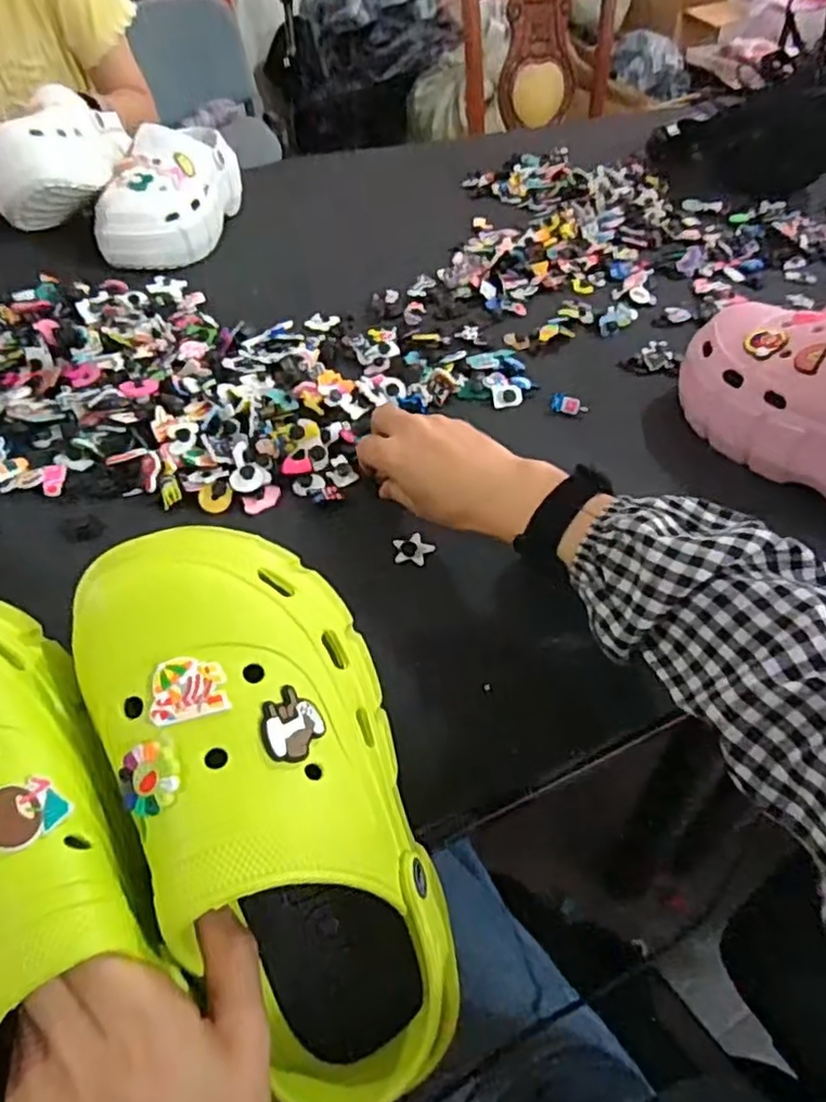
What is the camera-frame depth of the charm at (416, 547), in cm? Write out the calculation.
Edge pixels: (393, 549), (436, 549)
True span across the line of sight ≈ 3.0 cm
Apparent span = 436 - 393 = 43 px
Focal length ≈ 680 px
Depth = focal length * true span / apparent span = 680 * 3.0 / 43 = 47.4 cm
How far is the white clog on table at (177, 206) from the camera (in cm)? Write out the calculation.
Edge pixels: (95, 202), (242, 202)
True span across the line of sight ≈ 17.3 cm
Apparent span = 242 - 95 = 147 px
Depth = focal length * true span / apparent span = 680 * 17.3 / 147 = 80.0 cm
